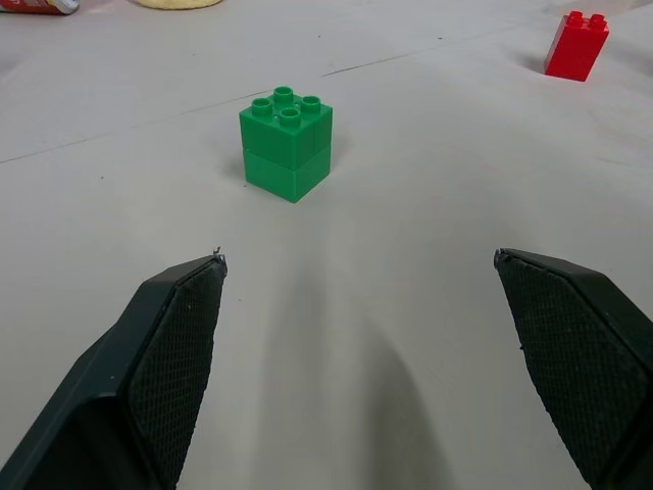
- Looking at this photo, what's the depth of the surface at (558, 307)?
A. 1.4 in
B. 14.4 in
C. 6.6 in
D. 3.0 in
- D
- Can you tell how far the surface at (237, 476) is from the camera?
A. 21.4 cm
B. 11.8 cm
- B
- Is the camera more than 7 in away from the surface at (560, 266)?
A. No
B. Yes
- A
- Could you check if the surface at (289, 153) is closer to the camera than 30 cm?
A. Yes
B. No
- A
